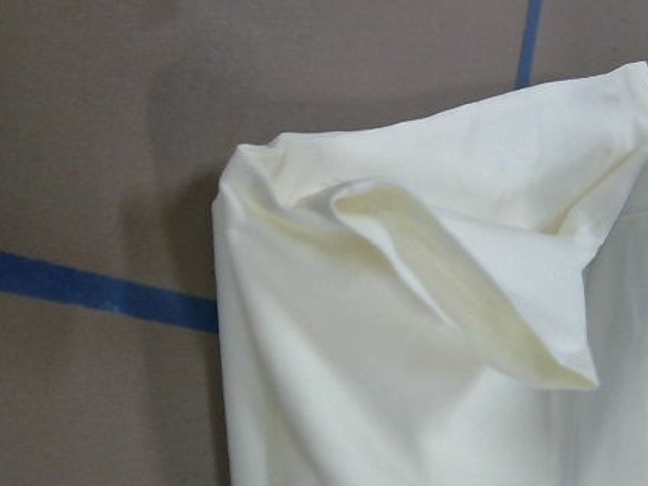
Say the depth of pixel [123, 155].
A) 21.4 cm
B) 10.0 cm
A) 21.4 cm
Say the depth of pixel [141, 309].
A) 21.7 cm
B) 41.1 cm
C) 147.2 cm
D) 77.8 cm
A) 21.7 cm
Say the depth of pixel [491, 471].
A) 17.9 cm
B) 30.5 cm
B) 30.5 cm
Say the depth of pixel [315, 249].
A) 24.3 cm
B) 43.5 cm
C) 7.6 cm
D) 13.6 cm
A) 24.3 cm
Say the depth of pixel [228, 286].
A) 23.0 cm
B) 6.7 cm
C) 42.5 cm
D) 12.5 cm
A) 23.0 cm
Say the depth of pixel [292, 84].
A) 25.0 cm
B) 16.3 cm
A) 25.0 cm
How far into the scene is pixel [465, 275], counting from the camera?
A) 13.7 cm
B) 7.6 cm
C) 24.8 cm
C) 24.8 cm
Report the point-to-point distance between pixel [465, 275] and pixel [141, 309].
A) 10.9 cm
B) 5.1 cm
A) 10.9 cm
